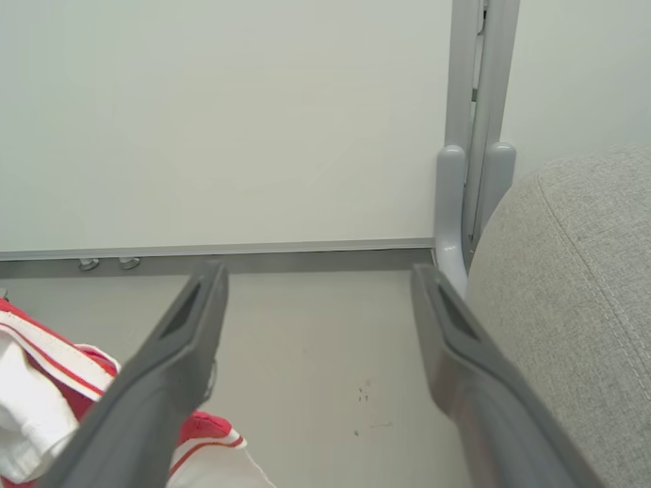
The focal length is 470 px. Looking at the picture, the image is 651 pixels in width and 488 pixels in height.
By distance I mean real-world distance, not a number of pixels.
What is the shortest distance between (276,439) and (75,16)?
605 mm

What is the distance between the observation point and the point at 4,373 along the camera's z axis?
22.0 cm

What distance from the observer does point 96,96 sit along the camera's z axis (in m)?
0.648

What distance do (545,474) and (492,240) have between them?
375 millimetres

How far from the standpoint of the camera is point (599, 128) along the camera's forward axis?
0.633 metres

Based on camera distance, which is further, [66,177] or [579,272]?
[66,177]

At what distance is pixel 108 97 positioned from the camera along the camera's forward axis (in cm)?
64.7

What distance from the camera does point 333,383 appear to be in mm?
627

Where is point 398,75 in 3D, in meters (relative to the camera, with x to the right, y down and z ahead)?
(0.096, -0.221, 0.612)

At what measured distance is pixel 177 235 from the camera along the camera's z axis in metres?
0.783

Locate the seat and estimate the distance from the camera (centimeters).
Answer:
(642, 326), 24.6 centimeters

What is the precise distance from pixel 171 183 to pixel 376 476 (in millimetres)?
508

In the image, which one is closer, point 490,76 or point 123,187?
point 490,76

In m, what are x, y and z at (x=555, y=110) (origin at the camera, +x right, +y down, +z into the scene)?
(0.304, -0.177, 0.624)

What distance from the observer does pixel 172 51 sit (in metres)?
0.607

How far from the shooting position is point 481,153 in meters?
0.662

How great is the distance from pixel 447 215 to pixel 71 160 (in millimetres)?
595

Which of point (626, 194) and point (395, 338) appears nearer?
point (626, 194)
